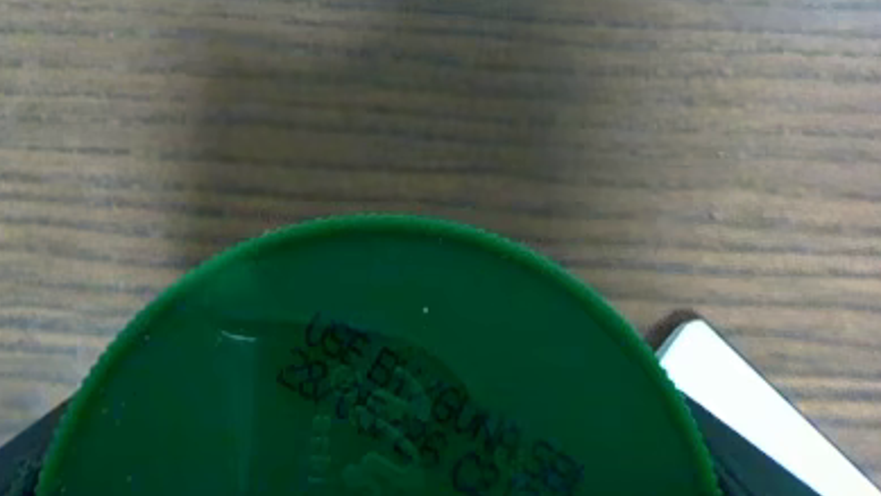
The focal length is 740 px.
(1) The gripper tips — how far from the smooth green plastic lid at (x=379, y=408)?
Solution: 27 mm
